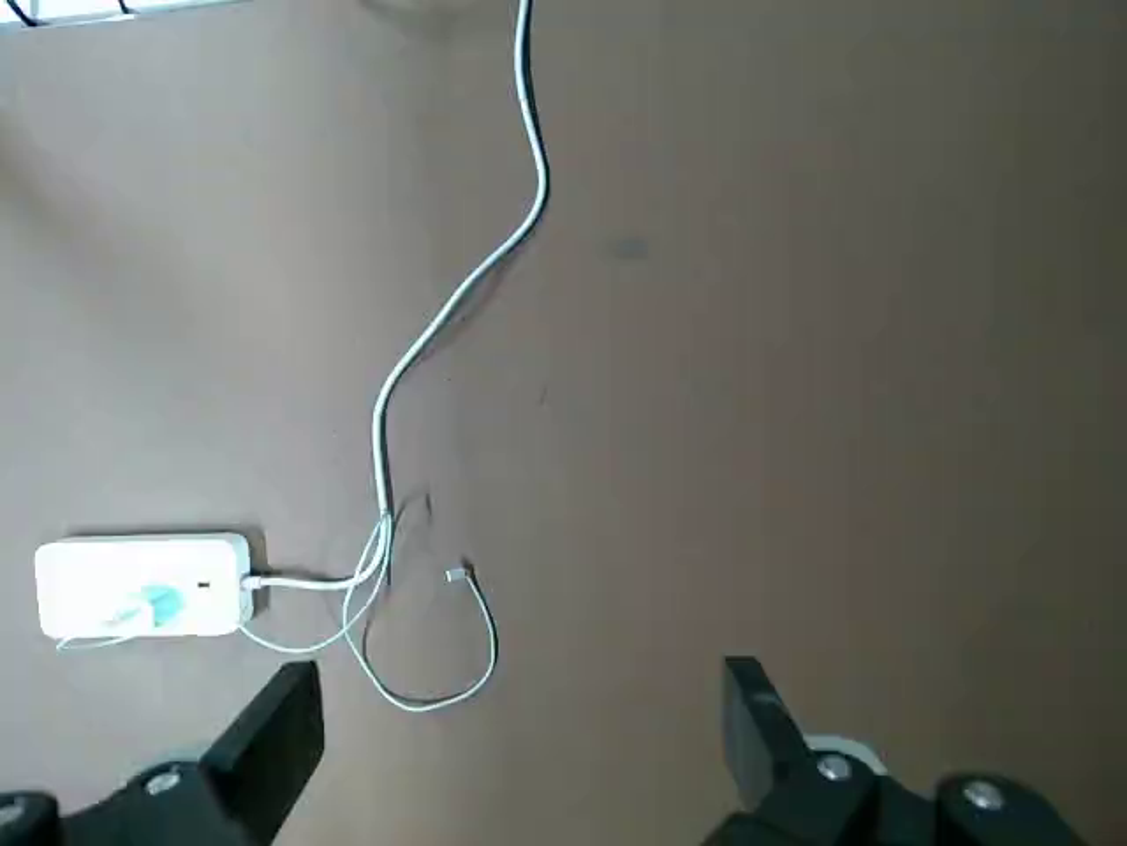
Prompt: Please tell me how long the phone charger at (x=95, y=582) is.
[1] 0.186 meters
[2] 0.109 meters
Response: [1]

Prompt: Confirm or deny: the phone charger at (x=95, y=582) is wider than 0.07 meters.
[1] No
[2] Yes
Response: [2]

